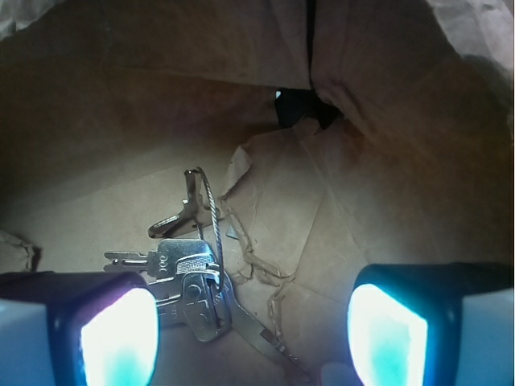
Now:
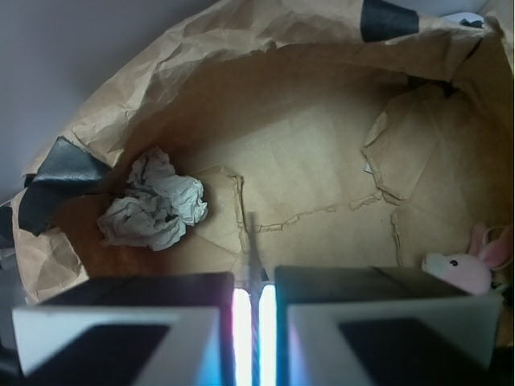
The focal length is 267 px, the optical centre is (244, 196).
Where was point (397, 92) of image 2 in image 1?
[267, 133]
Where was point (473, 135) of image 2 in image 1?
[368, 179]
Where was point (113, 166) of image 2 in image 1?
out of view
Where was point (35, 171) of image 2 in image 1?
out of view
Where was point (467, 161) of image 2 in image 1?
[366, 215]
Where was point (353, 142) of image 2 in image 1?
[211, 196]
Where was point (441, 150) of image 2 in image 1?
[330, 203]
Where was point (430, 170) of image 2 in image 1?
[318, 230]
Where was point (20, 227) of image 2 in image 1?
out of view
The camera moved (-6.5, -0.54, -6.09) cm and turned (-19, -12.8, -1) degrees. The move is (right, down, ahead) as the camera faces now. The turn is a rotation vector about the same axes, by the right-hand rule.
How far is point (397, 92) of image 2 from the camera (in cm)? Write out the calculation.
Match in image 1: (267, 133)
Lens distortion: too large to triangulate
Estimated depth ~ 18.1 cm
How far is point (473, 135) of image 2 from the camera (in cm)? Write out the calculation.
Match in image 1: (368, 179)
Lens distortion: too large to triangulate
Estimated depth ~ 16.4 cm
